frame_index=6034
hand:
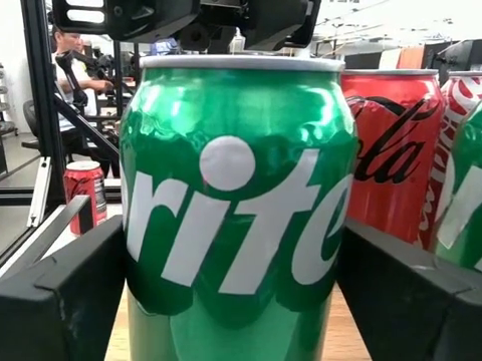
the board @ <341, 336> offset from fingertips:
60 millimetres to the right, then 71 millimetres down, then 24 millimetres forward
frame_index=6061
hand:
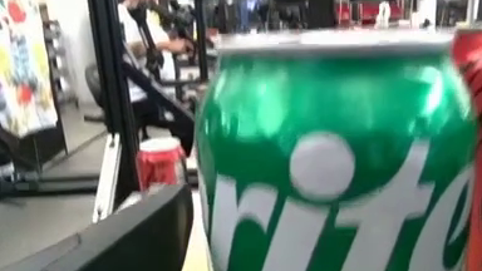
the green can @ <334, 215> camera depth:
76 millimetres
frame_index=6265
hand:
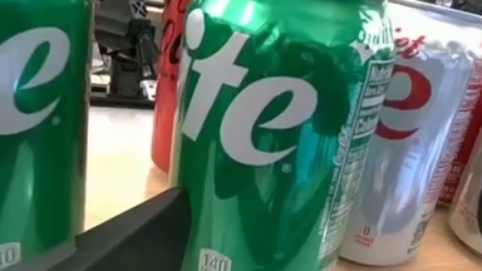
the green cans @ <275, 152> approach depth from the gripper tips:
8 millimetres
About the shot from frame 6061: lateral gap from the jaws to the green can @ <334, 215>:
3 millimetres to the left
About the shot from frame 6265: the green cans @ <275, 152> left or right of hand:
left
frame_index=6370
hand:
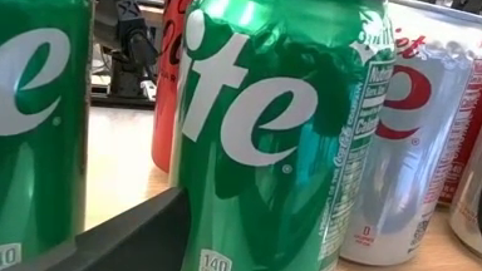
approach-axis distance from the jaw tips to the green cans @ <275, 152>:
8 millimetres
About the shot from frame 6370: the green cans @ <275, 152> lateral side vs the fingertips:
left
